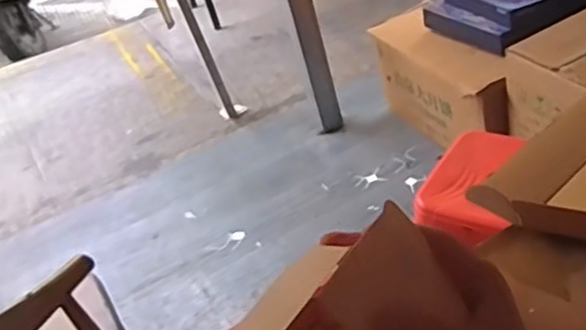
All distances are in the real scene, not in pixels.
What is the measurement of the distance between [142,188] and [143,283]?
418mm

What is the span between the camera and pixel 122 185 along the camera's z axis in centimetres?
246.1

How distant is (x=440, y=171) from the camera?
50.87 inches

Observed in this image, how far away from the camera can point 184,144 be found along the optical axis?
8.466 feet

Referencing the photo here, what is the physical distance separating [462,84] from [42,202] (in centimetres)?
153.3

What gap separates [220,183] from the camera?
2327mm

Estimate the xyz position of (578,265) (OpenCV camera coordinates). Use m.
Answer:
(0.307, 0.108, 0.656)

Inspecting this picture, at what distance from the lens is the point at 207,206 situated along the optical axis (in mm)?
2274

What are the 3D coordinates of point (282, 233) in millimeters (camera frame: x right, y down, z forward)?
(-23, 208, 2009)

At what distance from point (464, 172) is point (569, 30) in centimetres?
75.6

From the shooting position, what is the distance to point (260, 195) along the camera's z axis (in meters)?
2.246

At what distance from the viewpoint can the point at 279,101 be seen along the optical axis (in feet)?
8.763

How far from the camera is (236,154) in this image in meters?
2.415

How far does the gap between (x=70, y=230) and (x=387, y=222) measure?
2166mm

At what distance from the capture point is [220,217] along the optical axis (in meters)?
2.225

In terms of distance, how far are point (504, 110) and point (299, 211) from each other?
69.8 cm

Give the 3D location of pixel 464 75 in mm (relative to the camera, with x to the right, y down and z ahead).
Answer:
(490, -260, 1837)
